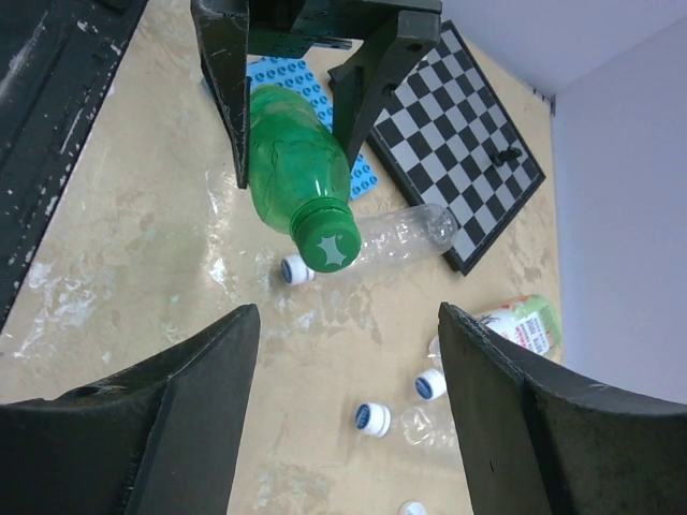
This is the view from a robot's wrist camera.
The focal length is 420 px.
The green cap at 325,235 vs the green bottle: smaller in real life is the green cap.
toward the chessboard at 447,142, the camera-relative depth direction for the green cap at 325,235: farther
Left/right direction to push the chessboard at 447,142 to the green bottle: left.
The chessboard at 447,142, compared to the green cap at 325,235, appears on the right side in the image.
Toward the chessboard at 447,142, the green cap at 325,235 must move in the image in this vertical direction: up.
